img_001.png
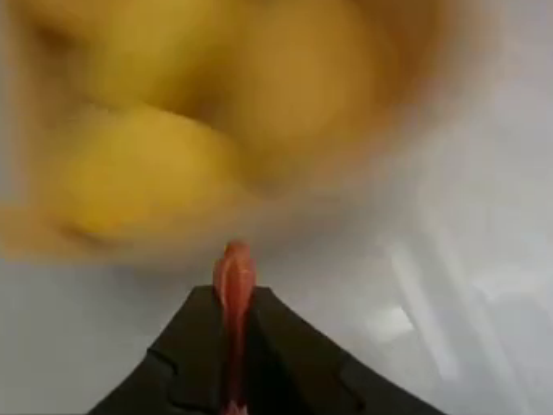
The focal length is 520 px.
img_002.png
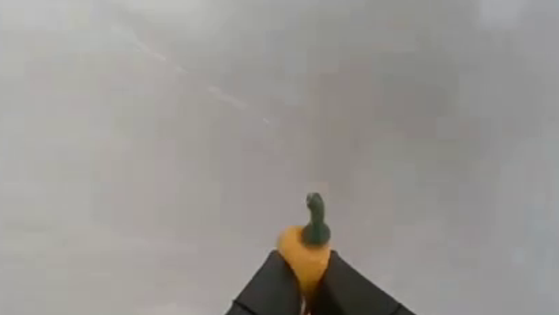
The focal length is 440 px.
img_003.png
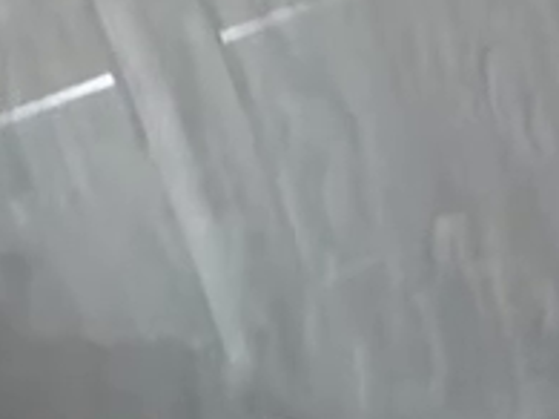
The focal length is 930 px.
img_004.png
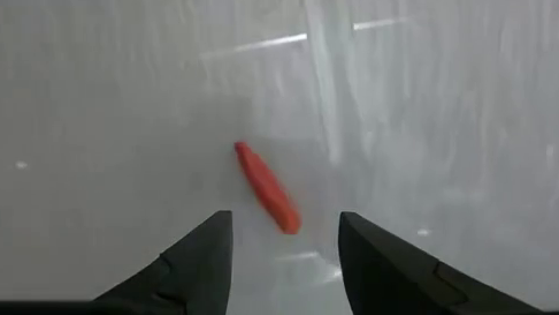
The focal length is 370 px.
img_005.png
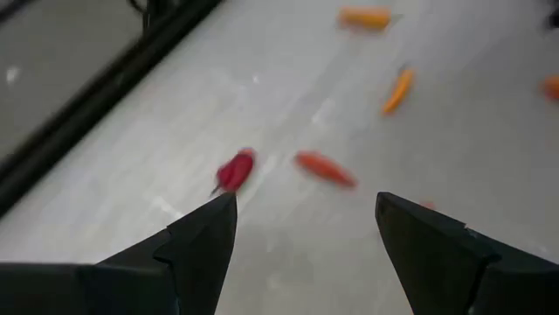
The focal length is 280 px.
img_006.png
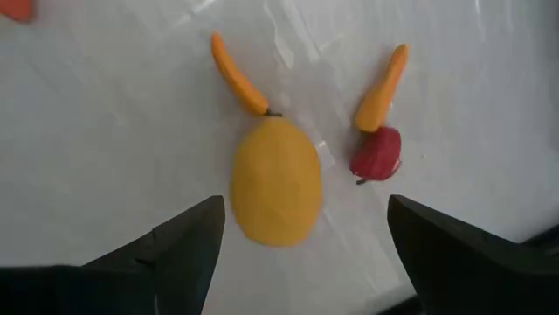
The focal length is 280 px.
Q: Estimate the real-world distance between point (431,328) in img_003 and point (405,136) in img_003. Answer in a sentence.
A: My estimate is 4.6 centimeters.
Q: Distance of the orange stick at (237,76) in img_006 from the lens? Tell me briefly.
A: 16.2 centimeters or so.
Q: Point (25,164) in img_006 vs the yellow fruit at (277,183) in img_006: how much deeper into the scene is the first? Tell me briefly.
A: 2.8 centimeters farther.
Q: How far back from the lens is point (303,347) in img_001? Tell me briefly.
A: Roughly 7.7 centimeters.
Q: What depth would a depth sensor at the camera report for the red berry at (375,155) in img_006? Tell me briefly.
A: Depth: 18.0 centimeters.
